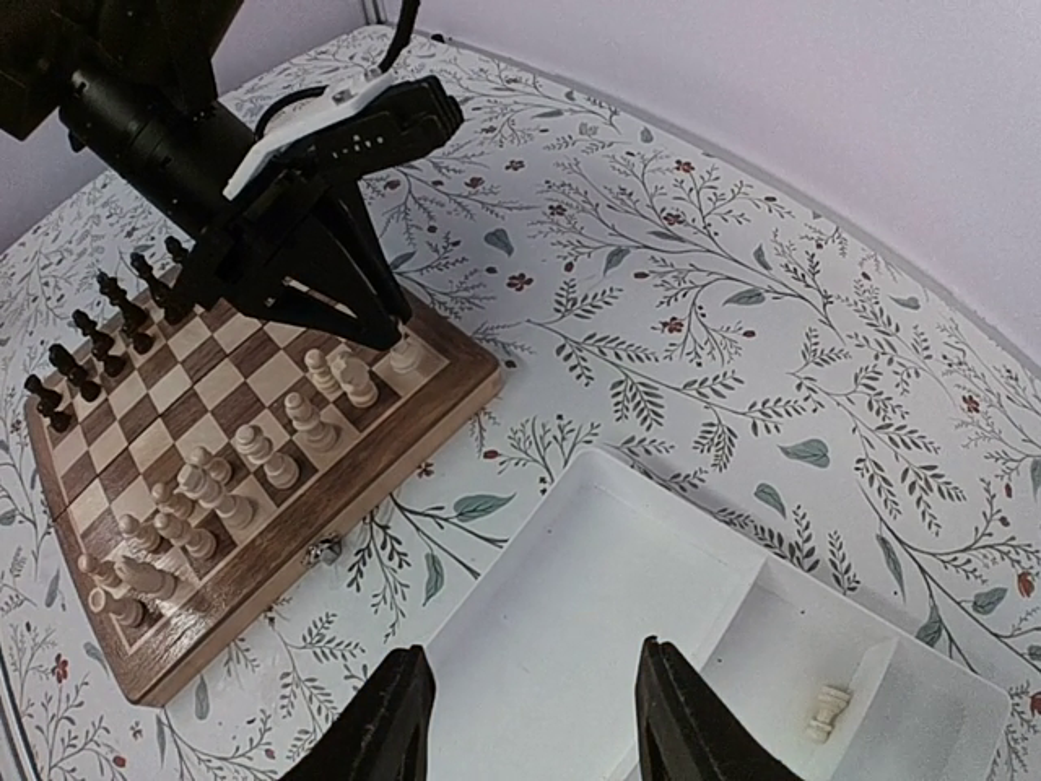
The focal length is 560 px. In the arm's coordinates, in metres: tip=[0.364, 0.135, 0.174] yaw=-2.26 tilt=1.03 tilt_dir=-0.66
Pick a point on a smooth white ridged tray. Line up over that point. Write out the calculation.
Smooth white ridged tray: at (615, 562)
Going straight down, the gripper lands at: (551, 695)
Gap right in the image ≈ 0.035 m
Gap up in the image ≈ 0.065 m
Image right, in the arm's axes = (cos(yaw), sin(yaw)) = (cos(-2.26), sin(-2.26)) = (-0.636, -0.772)
Image up, in the arm's axes = (-sin(yaw), cos(yaw)) = (0.772, -0.636)
Move = gap right × image right + gap up × image up = 0.035 × (-0.636, -0.772) + 0.065 × (0.772, -0.636) = (0.028, -0.068) m
Goal = tip + move = (0.364, 0.135) + (0.028, -0.068) = (0.392, 0.067) m
Distance to move = √(0.028² + (-0.068)²) = 0.074 m
Lined up before the move (within 0.02 m)? 0.074 ≥ 0.02, so no
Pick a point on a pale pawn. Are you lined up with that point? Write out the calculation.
Pale pawn: at (127, 610)
Going straight down, the gripper lands at: (551, 695)
Gap right in the image ≈ -0.222 m
Gap up in the image ≈ 0.023 m
Image right, in the arm's axes = (cos(yaw), sin(yaw)) = (cos(-2.26), sin(-2.26)) = (-0.636, -0.772)
Image up, in the arm's axes = (-sin(yaw), cos(yaw)) = (0.772, -0.636)
Move = gap right × image right + gap up × image up = -0.222 × (-0.636, -0.772) + 0.023 × (0.772, -0.636) = (0.159, 0.157) m
Goal = tip + move = (0.364, 0.135) + (0.159, 0.157) = (0.523, 0.292) m
Distance to move = √(0.159² + 0.157²) = 0.223 m
Lined up (within 0.02 m)? 0.223 ≥ 0.02, so no
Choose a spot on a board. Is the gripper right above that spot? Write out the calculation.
Board: at (218, 373)
Going straight down, the gripper lands at: (551, 695)
Gap right in the image ≈ -0.205 m
Gap up in the image ≈ 0.181 m
Image right, in the arm's axes = (cos(yaw), sin(yaw)) = (cos(-2.26), sin(-2.26)) = (-0.636, -0.772)
Image up, in the arm's axes = (-sin(yaw), cos(yaw)) = (0.772, -0.636)
Move = gap right × image right + gap up × image up = -0.205 × (-0.636, -0.772) + 0.181 × (0.772, -0.636) = (0.270, 0.043) m
Goal = tip + move = (0.364, 0.135) + (0.270, 0.043) = (0.634, 0.178) m
Distance to move = √(0.270² + 0.043²) = 0.273 m
Lined up (within 0.02 m)? 0.273 ≥ 0.02, so no
